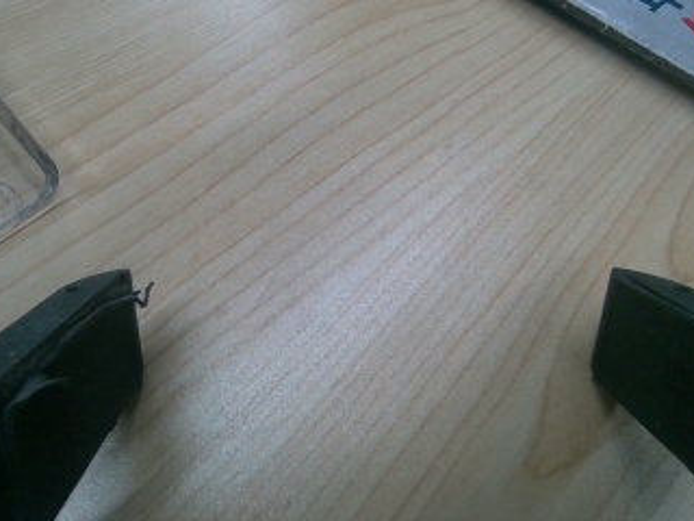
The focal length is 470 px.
### how far away is the spot at pixel column 400, row 202 from the camera in this shot
About 11.5 centimetres.

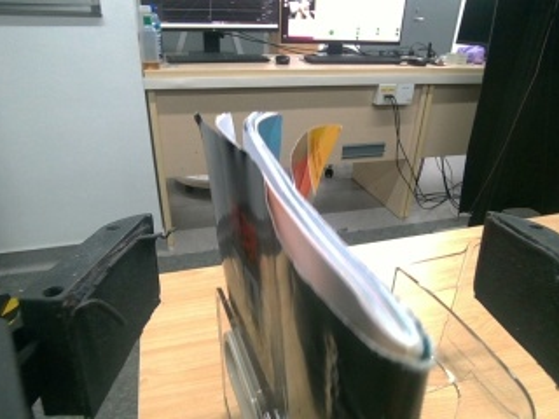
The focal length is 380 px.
### how far away is the spot at pixel column 451, row 21 from the camera in this shot
About 440.5 centimetres.

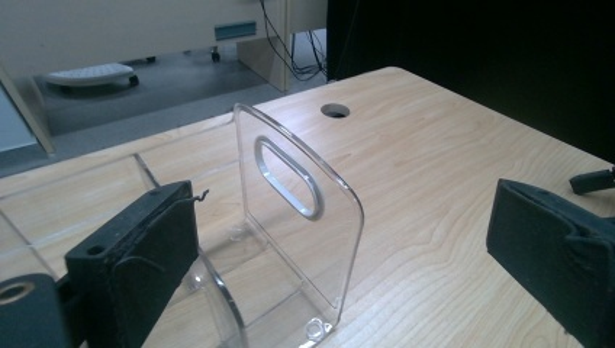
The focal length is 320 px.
### how far away is the spot at pixel column 166, row 57 from the camera in this shot
About 217.2 centimetres.

